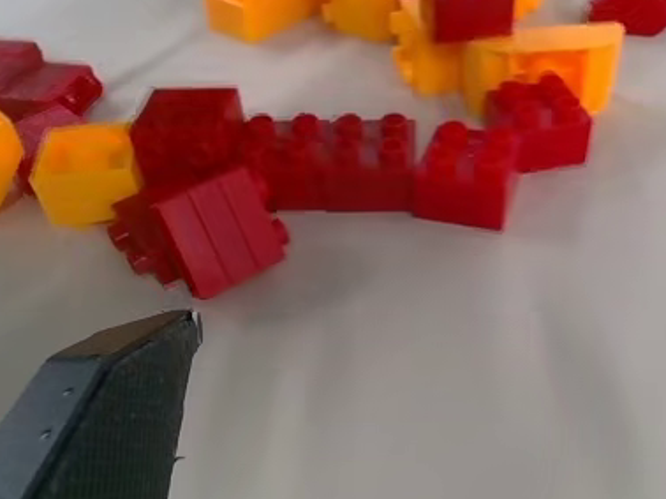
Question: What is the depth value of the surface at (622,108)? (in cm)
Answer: 28.4

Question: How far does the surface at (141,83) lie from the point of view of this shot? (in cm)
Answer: 34.4

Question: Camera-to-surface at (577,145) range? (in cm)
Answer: 25.3

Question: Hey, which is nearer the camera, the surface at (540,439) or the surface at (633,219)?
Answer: surface at (540,439)

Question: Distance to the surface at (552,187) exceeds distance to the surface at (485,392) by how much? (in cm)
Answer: 6.5

